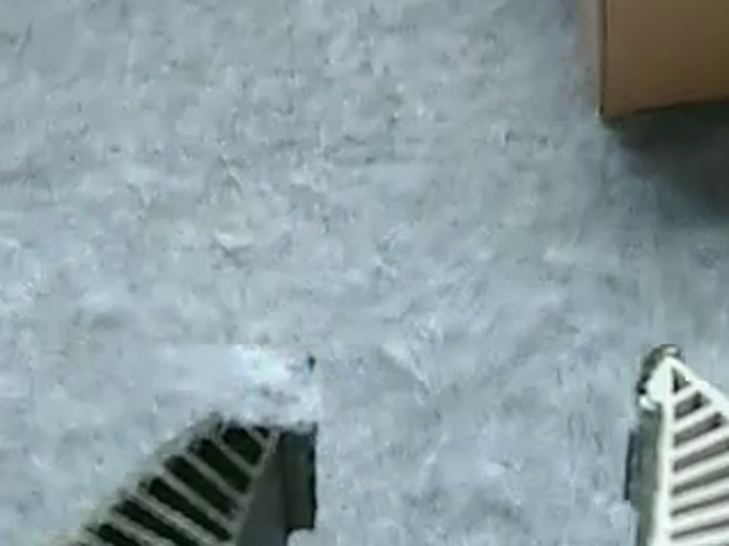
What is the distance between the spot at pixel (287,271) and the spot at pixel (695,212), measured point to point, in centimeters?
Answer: 8.7 cm
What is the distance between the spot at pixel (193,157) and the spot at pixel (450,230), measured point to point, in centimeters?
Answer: 6.7 cm
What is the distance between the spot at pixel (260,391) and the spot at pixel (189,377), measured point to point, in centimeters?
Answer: 10.3 cm
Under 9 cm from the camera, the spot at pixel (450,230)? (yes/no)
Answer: no
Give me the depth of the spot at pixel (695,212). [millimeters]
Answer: Roughly 213 mm from the viewpoint.
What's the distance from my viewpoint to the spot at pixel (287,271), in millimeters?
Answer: Estimated at 228 mm.
